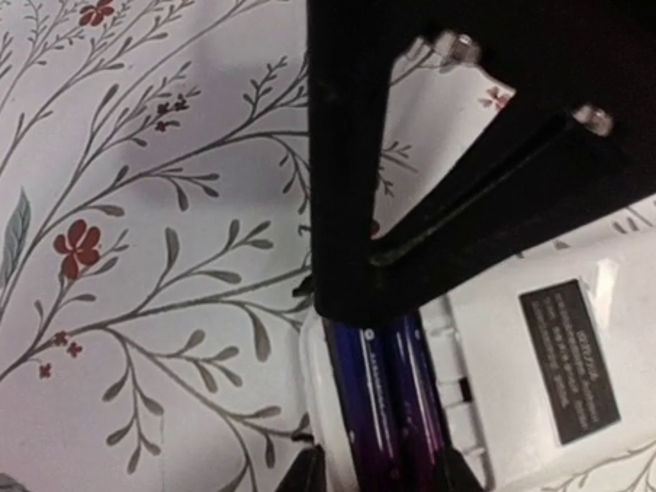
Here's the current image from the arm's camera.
* **point (653, 486) depth (from camera):** 4.3 inches
* **point (334, 241) to the white remote control at pixel (614, 347) straight line:** 3.0 inches
* **dist point (427, 185) to point (292, 15):** 2.9 inches
* **distance between point (26, 286) and point (653, 486):** 7.3 inches
* **direct distance point (231, 286)–point (585, 140):** 3.5 inches
* **farther from camera (the white remote control at pixel (614, 347) vs point (334, 241)):** The white remote control at pixel (614, 347)
* **distant one of point (231, 286), point (292, 15):** Point (292, 15)
